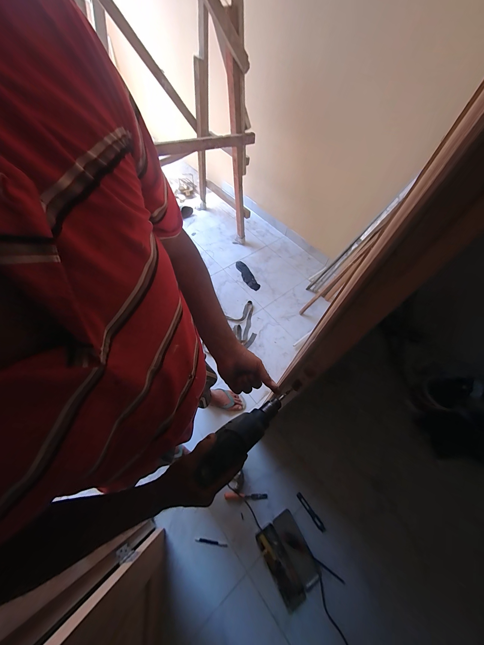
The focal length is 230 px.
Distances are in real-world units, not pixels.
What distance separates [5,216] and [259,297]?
167.8cm

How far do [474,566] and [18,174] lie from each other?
182.9cm

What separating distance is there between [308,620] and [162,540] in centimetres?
71.0

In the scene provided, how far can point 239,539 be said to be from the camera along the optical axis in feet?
3.425

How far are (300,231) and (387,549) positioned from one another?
223.9cm

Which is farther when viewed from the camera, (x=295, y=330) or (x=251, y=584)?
(x=295, y=330)

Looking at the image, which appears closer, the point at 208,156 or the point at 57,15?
the point at 57,15

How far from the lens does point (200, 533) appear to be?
1.042m

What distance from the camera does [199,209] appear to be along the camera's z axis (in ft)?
7.404

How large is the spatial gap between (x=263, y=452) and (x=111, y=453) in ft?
3.785

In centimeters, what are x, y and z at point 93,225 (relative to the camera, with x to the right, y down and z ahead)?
(-11.5, -7.5, 17.6)

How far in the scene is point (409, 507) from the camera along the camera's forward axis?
3.583 feet

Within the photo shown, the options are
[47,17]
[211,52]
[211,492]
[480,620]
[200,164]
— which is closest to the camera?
[47,17]

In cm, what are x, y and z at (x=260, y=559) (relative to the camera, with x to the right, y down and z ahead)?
(8.3, 105.7, 101.2)

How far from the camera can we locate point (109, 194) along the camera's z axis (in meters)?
0.180

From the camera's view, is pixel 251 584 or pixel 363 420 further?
pixel 363 420

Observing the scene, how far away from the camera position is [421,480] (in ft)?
3.757

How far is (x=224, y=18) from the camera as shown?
1.112 metres

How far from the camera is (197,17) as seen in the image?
4.043ft

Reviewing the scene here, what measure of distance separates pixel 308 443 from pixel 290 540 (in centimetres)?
43.1

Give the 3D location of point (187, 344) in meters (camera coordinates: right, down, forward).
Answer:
(-0.081, 0.033, 0.335)

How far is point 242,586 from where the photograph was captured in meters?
0.979

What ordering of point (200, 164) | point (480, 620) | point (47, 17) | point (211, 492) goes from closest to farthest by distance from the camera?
1. point (47, 17)
2. point (211, 492)
3. point (480, 620)
4. point (200, 164)
